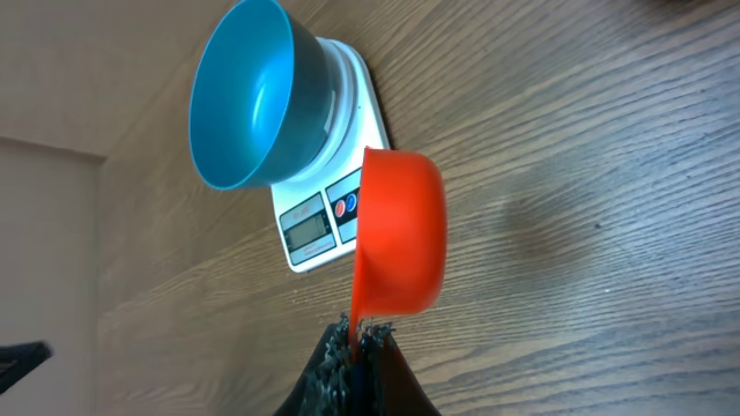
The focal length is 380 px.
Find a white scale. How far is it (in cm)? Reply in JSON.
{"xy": [315, 198], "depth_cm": 36.2}
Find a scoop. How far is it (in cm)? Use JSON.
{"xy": [412, 229], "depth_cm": 9.6}
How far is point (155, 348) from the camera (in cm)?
61.4
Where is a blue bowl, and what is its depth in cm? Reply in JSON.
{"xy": [260, 98], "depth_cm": 39.7}
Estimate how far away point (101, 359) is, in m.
0.79
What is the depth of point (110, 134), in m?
0.82
